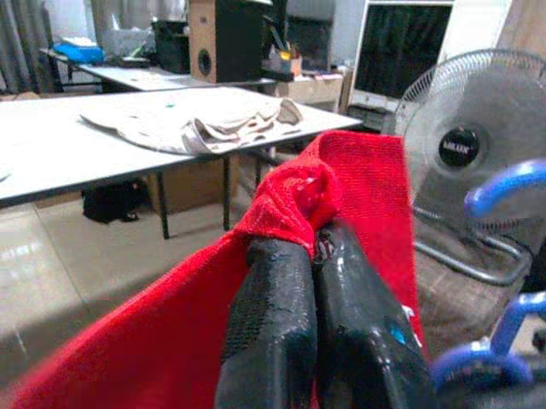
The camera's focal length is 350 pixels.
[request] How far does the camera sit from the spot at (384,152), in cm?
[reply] 12.2
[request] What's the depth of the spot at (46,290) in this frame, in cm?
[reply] 125.5
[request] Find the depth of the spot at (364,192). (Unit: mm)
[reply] 120
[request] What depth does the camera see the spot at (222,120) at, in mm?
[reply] 790
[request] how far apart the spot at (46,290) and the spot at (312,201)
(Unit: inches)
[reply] 58.1
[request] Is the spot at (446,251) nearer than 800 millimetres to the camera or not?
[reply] No
